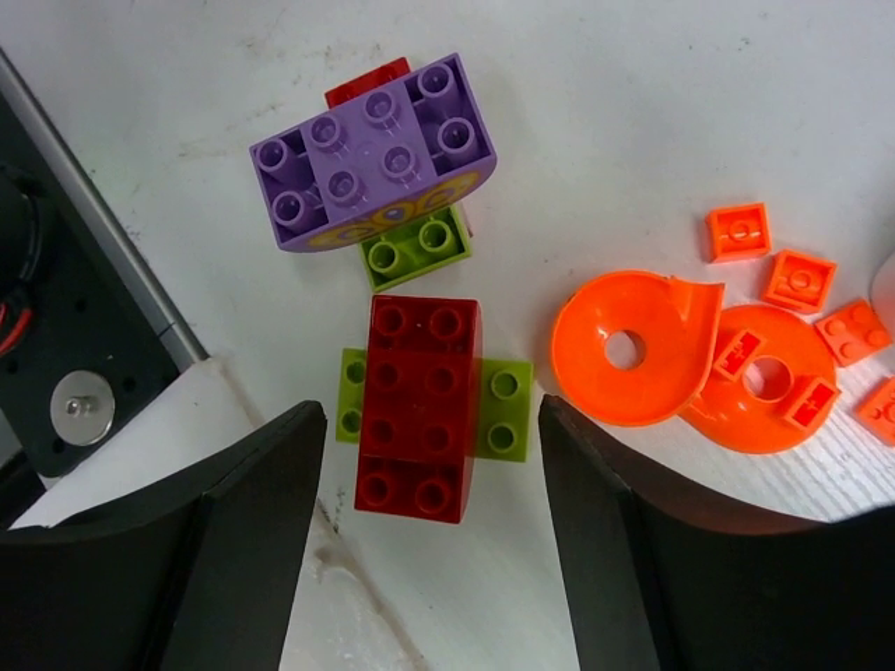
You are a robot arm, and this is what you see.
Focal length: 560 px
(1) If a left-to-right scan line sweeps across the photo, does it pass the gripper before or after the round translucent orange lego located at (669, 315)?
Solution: Before
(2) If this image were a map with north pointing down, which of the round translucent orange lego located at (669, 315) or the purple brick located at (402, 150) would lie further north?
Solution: The round translucent orange lego
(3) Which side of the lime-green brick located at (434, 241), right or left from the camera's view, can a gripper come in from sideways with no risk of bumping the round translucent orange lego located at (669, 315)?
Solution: Left
